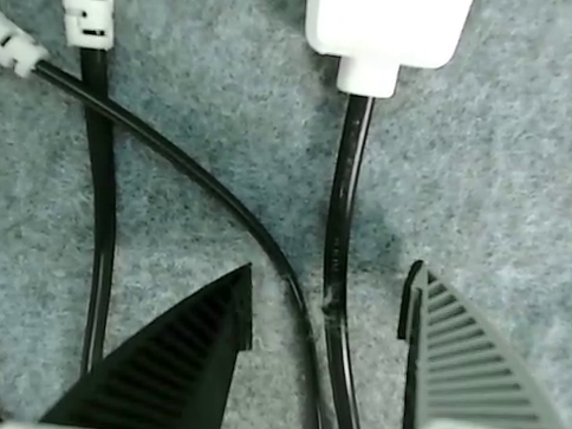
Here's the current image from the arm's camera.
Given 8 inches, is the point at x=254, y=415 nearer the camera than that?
yes
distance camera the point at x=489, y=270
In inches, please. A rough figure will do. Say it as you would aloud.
five inches
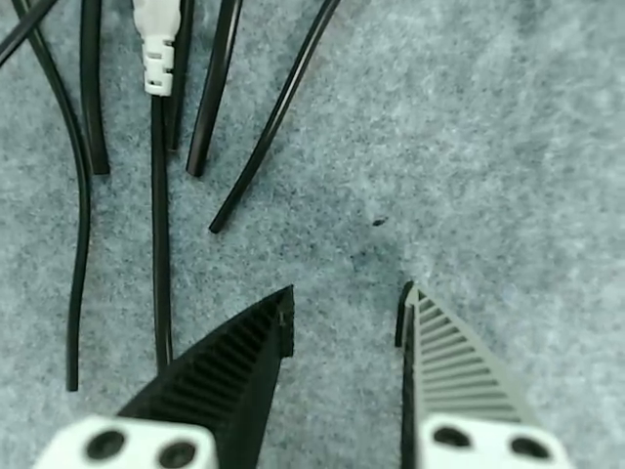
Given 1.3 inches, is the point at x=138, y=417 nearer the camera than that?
no
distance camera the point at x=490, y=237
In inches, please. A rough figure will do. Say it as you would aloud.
five inches
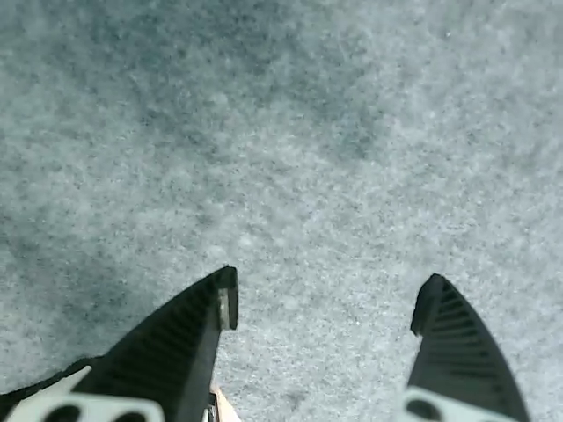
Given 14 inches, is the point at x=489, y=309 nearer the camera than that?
yes
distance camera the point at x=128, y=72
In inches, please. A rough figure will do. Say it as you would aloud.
five inches
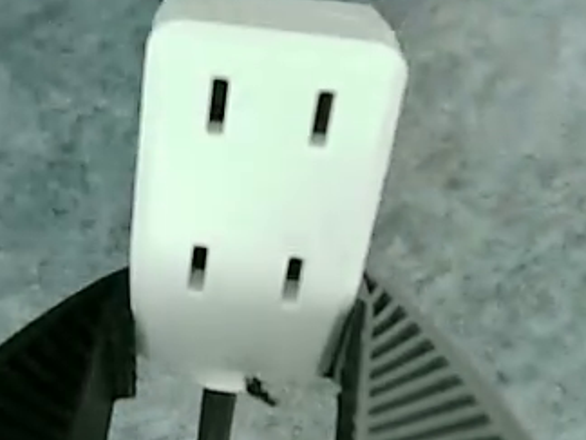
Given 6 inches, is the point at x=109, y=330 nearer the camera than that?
yes
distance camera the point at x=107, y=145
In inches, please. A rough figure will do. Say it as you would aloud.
four inches
